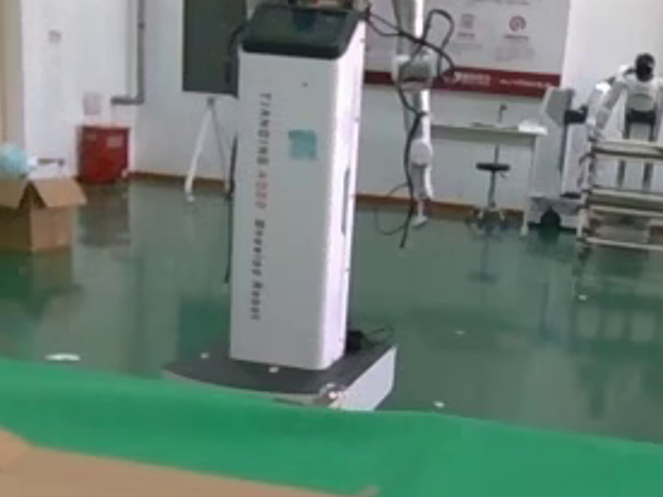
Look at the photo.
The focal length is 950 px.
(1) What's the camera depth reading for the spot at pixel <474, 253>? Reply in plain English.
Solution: Along the camera's viewing axis, the spot at pixel <474, 253> is 5.8 metres out.
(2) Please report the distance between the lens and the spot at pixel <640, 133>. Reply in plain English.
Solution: The spot at pixel <640, 133> is at a depth of 6.0 metres.
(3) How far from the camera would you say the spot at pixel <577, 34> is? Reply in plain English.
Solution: As far as I can tell, the spot at pixel <577, 34> is 6.5 metres from the camera.
